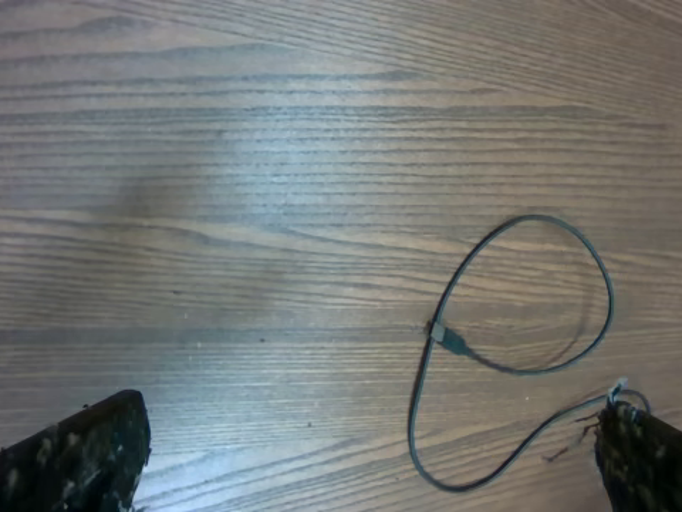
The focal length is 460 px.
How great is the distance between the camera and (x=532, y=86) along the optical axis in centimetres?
36.4

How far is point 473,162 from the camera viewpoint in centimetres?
36.0

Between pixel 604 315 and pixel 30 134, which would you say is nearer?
pixel 30 134

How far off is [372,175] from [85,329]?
0.709 ft

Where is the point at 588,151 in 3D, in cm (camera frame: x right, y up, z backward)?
(21.8, 9.2, -38.8)

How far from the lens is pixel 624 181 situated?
40.3 centimetres

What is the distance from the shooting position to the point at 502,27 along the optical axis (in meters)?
0.351

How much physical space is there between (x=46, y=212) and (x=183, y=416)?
15.8 centimetres

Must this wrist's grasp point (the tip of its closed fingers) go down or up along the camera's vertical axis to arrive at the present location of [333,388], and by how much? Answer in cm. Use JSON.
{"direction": "down", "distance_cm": 6.8}

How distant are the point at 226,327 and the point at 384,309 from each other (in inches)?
4.60

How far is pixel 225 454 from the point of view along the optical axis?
34.1 cm

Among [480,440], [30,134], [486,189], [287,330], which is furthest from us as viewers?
[480,440]

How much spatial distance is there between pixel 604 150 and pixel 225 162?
1.059ft

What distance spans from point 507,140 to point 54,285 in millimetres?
338

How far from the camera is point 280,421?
0.348m

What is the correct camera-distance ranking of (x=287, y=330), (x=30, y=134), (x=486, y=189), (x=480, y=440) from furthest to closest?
(x=480, y=440) → (x=486, y=189) → (x=287, y=330) → (x=30, y=134)

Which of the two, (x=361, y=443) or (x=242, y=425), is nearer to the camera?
(x=242, y=425)

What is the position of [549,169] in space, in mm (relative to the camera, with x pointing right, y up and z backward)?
(178, 73, -380)

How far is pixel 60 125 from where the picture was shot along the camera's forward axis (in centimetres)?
28.7

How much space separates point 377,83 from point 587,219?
0.740 ft

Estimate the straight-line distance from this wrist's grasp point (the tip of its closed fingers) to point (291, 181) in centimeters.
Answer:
25.0

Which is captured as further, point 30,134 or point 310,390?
point 310,390

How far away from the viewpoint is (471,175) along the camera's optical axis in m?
0.361

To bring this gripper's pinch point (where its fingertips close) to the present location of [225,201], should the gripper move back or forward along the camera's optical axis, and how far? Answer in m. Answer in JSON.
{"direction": "forward", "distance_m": 0.222}

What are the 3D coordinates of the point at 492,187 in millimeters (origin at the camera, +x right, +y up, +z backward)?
(124, 56, -368)

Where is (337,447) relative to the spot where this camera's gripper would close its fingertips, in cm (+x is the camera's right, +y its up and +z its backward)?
(-0.9, -11.6, -26.9)

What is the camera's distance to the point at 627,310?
1.394ft
